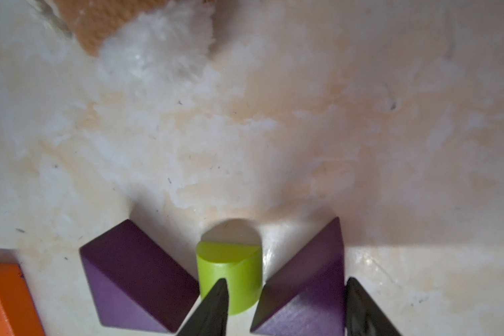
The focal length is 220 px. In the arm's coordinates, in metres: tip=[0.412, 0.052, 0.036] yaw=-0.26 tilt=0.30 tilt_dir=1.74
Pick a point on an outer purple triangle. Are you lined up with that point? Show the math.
Outer purple triangle: pixel (306, 299)
Spot straight below the gripper: (283, 291)
Gap right in the image ≈ 0.010 m
Gap up in the image ≈ 0.002 m
Image right, in the arm's axes = (cos(yaw), sin(yaw)) = (cos(-0.26), sin(-0.26)) = (0.966, -0.257)
Image up, in the arm's axes = (-sin(yaw), cos(yaw)) = (0.257, 0.966)
Move = gap right × image right + gap up × image up = 0.010 × (0.966, -0.257) + 0.002 × (0.257, 0.966) = (0.010, -0.001) m
Target = tip + move = (0.412, 0.052) + (0.010, -0.001) = (0.422, 0.051) m
Length of the move = √(0.010² + (-0.001)²) = 0.010 m
Lined up (within 0.02 m)? 0.010 < 0.02, so yes
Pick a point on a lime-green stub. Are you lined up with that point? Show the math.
Lime-green stub: pixel (229, 274)
Spot straight below the gripper: (283, 291)
Gap right in the image ≈ -0.027 m
Gap up in the image ≈ 0.000 m
Image right, in the arm's axes = (cos(yaw), sin(yaw)) = (cos(-0.26), sin(-0.26)) = (0.966, -0.257)
Image up, in the arm's axes = (-sin(yaw), cos(yaw)) = (0.257, 0.966)
Move = gap right × image right + gap up × image up = -0.027 × (0.966, -0.257) + 0.000 × (0.257, 0.966) = (-0.026, 0.007) m
Target = tip + move = (0.412, 0.052) + (-0.026, 0.007) = (0.386, 0.059) m
Length of the move = √((-0.026)² + 0.007²) = 0.027 m
Lined up (within 0.02 m)? 0.027 ≥ 0.02, so no
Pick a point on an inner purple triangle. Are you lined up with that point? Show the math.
Inner purple triangle: pixel (133, 282)
Spot straight below the gripper: (283, 291)
Gap right in the image ≈ -0.075 m
Gap up in the image ≈ -0.005 m, ignoring height (the point only appears above the landing spot because of the viewpoint)
Image right, in the arm's axes = (cos(yaw), sin(yaw)) = (cos(-0.26), sin(-0.26)) = (0.966, -0.257)
Image up, in the arm's axes = (-sin(yaw), cos(yaw)) = (0.257, 0.966)
Move = gap right × image right + gap up × image up = -0.075 × (0.966, -0.257) + (-0.005) × (0.257, 0.966) = (-0.074, 0.014) m
Target = tip + move = (0.412, 0.052) + (-0.074, 0.014) = (0.338, 0.066) m
Length of the move = √((-0.074)² + 0.014²) = 0.075 m
Lined up (within 0.02 m)? 0.075 ≥ 0.02, so no
